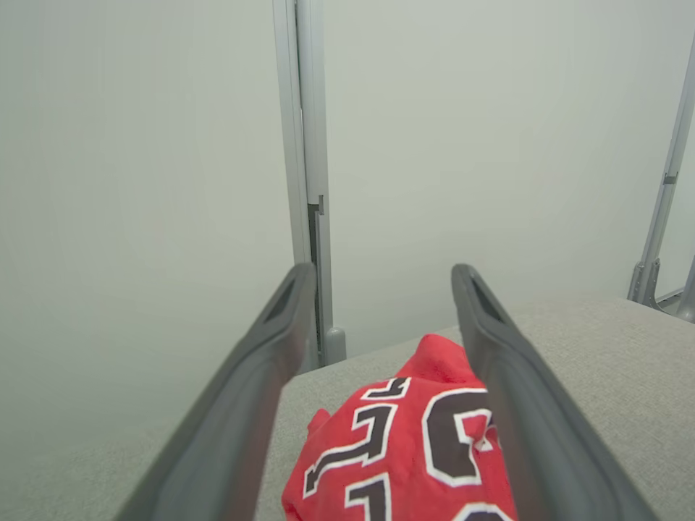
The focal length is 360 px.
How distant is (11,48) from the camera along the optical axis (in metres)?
0.340

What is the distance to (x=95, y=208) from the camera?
0.414 m

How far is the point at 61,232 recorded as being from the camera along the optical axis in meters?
0.415

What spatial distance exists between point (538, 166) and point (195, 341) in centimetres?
61.0

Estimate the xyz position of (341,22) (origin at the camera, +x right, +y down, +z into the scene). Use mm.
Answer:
(-7, -259, 375)

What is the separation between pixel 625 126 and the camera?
0.605 meters

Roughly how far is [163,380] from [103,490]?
0.245 meters

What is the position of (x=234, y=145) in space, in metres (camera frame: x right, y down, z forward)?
(-0.127, -0.133, 0.419)

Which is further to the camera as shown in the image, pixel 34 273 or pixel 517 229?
pixel 517 229

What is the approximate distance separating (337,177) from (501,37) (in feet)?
1.035

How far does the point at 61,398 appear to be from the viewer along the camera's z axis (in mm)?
478

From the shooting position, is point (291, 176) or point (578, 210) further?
point (578, 210)

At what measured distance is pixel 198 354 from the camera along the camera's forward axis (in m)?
0.509

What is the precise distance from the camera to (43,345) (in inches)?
17.77

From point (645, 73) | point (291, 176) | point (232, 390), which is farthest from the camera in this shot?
point (645, 73)

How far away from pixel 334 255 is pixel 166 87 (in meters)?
0.276

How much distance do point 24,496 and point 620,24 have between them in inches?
37.17

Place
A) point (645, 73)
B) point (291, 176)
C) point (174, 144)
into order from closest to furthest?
point (174, 144), point (291, 176), point (645, 73)

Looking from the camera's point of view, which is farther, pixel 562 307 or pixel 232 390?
pixel 562 307

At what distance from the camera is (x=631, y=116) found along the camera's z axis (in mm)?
601

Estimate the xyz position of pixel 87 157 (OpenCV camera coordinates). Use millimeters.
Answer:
(-271, -109, 396)

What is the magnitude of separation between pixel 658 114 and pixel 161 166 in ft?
2.907

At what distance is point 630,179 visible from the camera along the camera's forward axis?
0.676 meters
